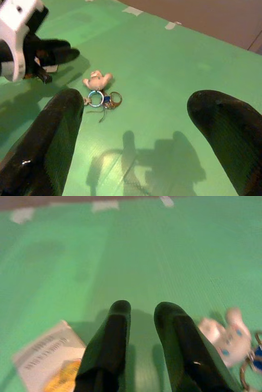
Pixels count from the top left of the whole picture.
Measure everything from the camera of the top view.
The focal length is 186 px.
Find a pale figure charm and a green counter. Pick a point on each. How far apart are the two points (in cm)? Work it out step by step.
Pale figure charm: pixel (96, 79), depth ≈ 31.3 cm
Green counter: pixel (172, 81), depth ≈ 35.6 cm
Gap across the image ≈ 13.8 cm
Depth gap = 35.6 − 31.3 = 4.3 cm
Distance = √(gap across the image² + depth gap²) = √(13.8² + 4.3²) = 14.5 cm
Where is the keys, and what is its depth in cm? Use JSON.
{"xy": [102, 98], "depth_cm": 31.3}
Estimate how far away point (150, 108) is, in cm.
31.4
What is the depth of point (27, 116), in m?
0.297
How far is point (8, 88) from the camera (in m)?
0.328
